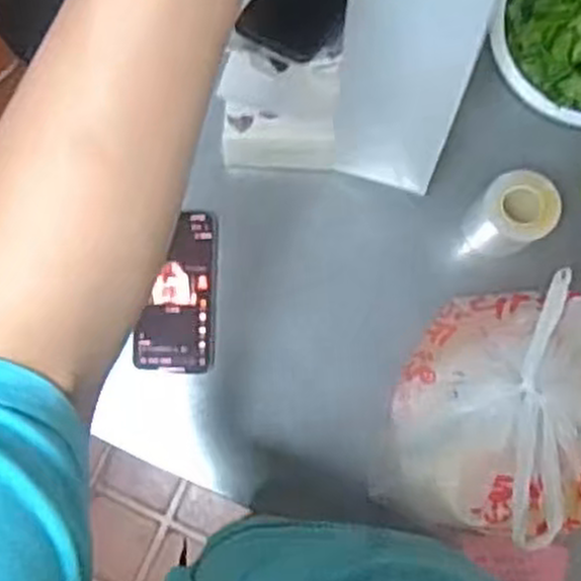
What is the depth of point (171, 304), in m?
0.701
